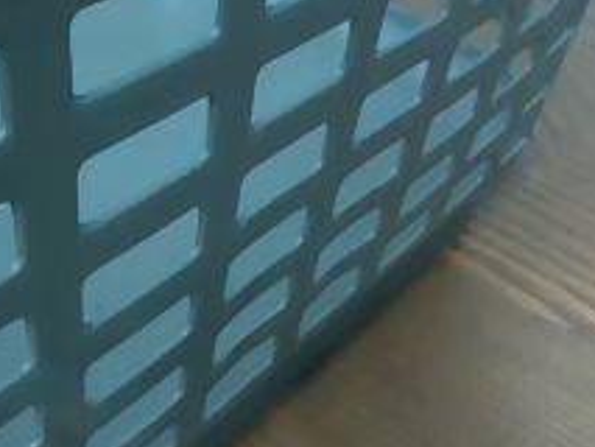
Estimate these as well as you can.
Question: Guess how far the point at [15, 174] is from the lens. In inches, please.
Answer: 4.7 in

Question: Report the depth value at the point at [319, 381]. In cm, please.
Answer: 29.1 cm

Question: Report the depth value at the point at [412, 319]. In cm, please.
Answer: 31.5 cm

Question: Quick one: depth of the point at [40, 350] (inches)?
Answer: 5.7 in

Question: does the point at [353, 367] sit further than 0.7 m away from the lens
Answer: nope

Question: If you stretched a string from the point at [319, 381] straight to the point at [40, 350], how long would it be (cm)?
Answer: 15.6 cm

